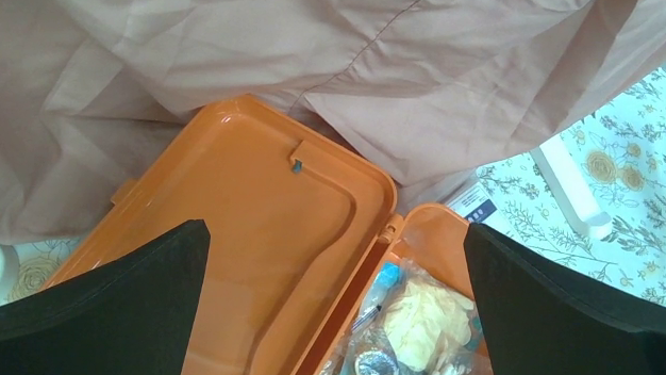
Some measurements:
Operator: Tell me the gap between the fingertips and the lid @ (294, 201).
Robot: 182 mm
